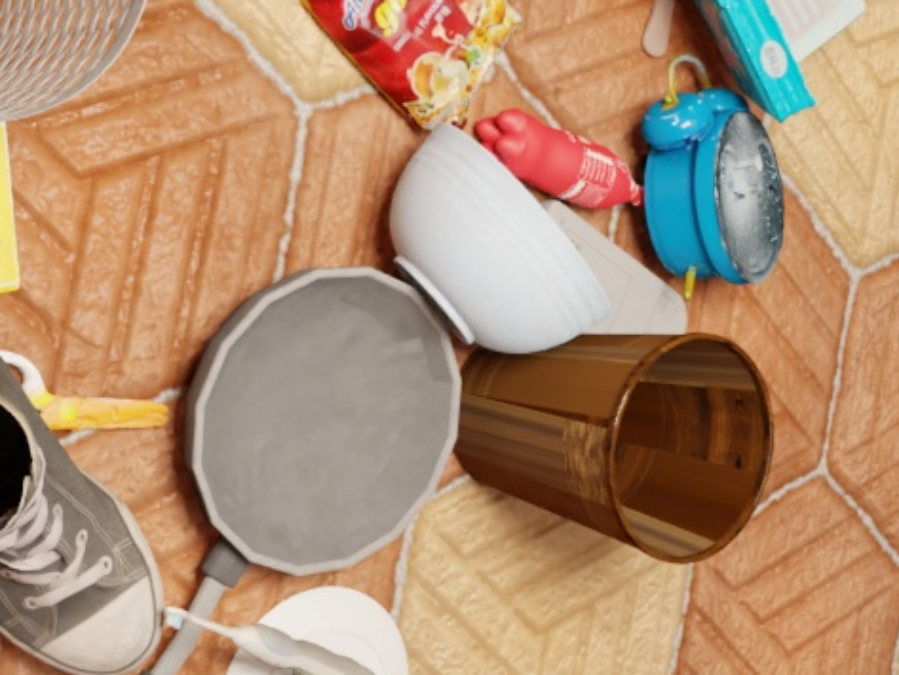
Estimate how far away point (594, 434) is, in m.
0.989
